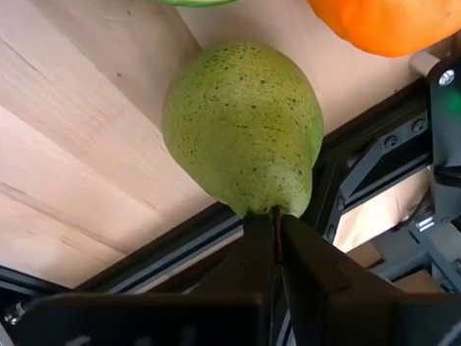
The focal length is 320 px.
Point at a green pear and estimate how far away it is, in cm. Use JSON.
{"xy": [244, 126], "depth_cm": 11.2}
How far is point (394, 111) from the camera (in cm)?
20.7
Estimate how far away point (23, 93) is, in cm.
14.3
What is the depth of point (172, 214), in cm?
22.6
